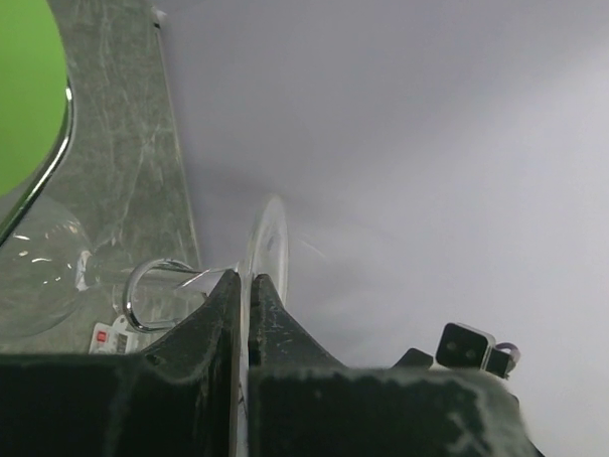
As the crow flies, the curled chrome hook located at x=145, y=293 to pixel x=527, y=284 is 582 millimetres.
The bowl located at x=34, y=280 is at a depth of 458 millimetres.
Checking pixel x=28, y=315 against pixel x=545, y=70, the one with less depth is pixel x=28, y=315.
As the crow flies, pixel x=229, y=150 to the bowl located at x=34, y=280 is 417 millimetres.
